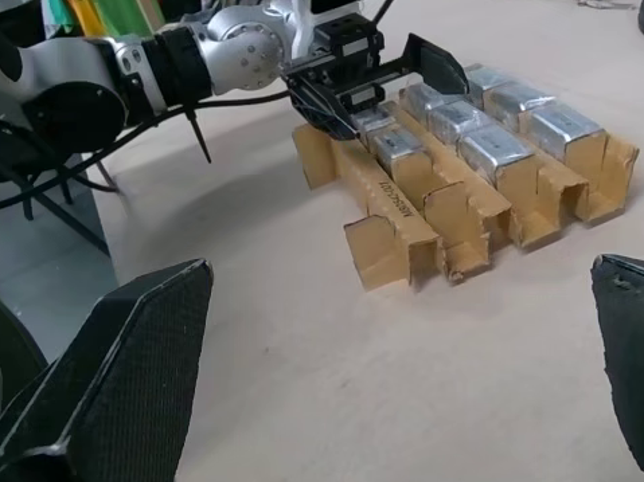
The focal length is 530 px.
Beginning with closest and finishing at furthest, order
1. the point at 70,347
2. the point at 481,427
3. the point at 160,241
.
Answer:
the point at 70,347, the point at 481,427, the point at 160,241

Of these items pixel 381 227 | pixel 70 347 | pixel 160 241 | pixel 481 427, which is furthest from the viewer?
pixel 160 241

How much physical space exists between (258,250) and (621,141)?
0.747 ft

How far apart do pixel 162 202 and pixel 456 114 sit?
0.24 m

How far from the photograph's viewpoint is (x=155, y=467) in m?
0.07

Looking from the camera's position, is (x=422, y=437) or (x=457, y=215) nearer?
(x=422, y=437)

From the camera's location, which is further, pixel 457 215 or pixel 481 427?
pixel 457 215

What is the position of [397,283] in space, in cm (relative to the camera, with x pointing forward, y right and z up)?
(29.9, 4.2, -2.4)

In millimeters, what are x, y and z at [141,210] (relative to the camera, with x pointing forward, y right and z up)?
(440, -146, 25)

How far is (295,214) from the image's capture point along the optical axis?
382mm

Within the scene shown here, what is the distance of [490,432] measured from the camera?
0.22 meters

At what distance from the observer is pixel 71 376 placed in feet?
0.21

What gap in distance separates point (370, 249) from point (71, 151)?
24.3 centimetres

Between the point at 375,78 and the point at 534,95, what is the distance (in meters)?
0.11

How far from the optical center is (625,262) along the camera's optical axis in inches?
3.42

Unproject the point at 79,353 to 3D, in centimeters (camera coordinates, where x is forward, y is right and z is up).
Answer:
(6.7, -3.0, -1.4)

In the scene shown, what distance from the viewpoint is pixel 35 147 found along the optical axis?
38.6cm

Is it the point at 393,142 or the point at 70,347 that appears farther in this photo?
the point at 393,142

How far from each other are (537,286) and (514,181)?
0.192ft

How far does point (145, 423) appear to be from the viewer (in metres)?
0.07

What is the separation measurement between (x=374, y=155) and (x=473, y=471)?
208 millimetres

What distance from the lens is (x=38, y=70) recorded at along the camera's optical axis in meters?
0.36

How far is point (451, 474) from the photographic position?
208 millimetres
